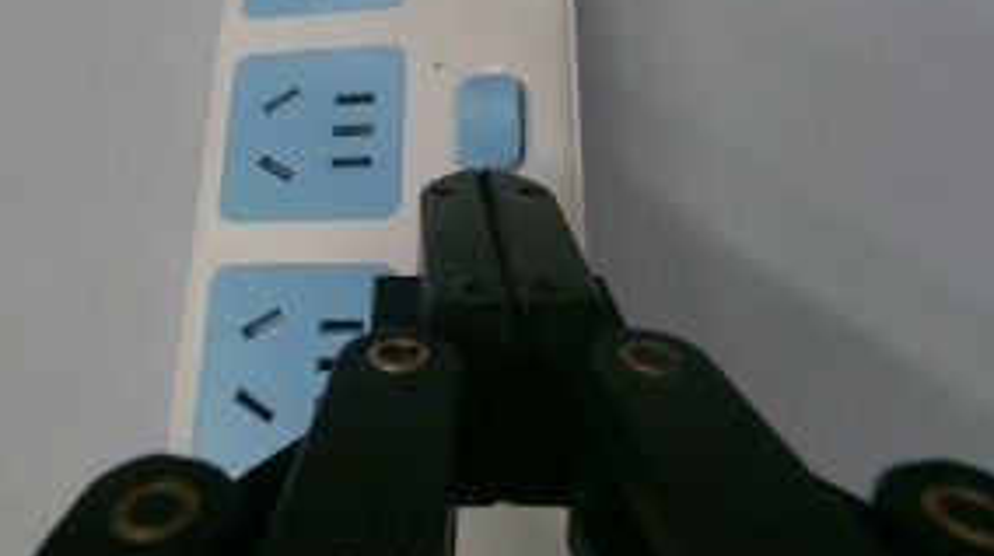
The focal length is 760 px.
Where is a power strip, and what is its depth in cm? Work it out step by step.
Position in the image: (400, 40)
Endpoints: (211, 118), (580, 159)
Size in pixels = √((580 - 211)² + (159 - 118)²) = 371 px
True size ≈ 6.9 cm
Depth = focal length × true size / size in pixels = 760 × 6.9 / 371 = 14.1 cm
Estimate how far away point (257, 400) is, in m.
0.13
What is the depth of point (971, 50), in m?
0.15
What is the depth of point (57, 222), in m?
0.18
